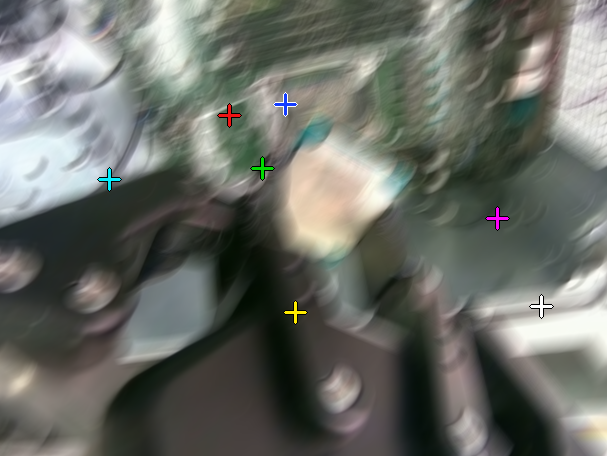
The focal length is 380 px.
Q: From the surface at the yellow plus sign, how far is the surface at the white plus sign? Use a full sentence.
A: In the real scene, the surface at the yellow plus sign and the surface at the white plus sign are separated by 20.7 cm, point to point.
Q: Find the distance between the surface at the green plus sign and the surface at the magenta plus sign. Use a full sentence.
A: From the surface at the green plus sign to the surface at the magenta plus sign it is 22.5 cm.
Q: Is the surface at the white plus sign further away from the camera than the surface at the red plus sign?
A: No.
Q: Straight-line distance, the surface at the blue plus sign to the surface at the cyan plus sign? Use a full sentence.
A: Going straight from the surface at the blue plus sign to the surface at the cyan plus sign covers 14.3 cm.
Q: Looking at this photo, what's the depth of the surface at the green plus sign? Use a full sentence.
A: The depth of the surface at the green plus sign is 14.0 cm.
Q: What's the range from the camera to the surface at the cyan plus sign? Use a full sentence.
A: The surface at the cyan plus sign lies at roughly 26.7 cm from the camera.
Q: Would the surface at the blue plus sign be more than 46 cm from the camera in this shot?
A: No.
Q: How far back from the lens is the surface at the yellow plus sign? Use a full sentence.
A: The z-distance from the camera to the surface at the yellow plus sign is 7.2 cm.
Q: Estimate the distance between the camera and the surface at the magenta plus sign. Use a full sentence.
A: The scene depth at the surface at the magenta plus sign is 29.1 cm.
